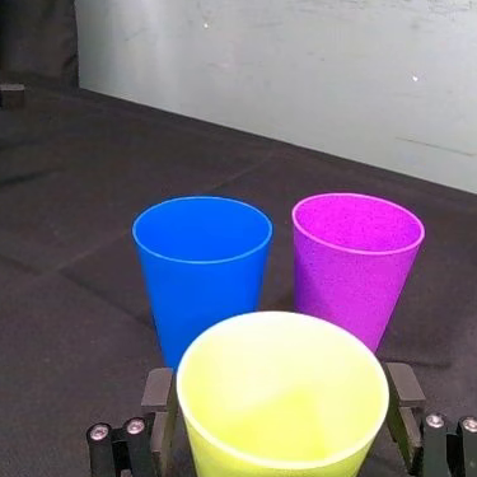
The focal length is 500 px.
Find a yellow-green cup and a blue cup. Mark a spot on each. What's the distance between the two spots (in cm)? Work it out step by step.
Yellow-green cup: pixel (275, 380), depth ~ 19.0 cm
Blue cup: pixel (201, 266), depth ~ 20.4 cm
Gap in the image plane ~ 5.2 cm
Depth gap = 20.4 - 19.0 = 1.4 cm
Total distance = sqrt(gap in the image plane**2 + depth gap**2) = sqrt(5.2**2 + 1.4**2) = 5.4 cm
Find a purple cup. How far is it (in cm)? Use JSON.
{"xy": [358, 266], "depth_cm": 21.9}
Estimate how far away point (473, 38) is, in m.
0.650
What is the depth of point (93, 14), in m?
1.054
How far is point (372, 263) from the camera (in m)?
0.219
